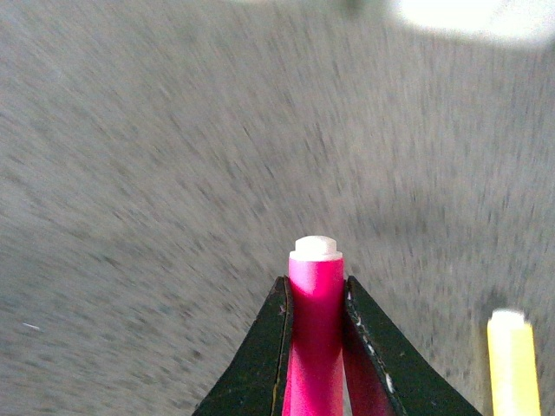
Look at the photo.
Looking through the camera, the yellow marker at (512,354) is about 15.6 cm away.
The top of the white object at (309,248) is 9.1 cm above the table.
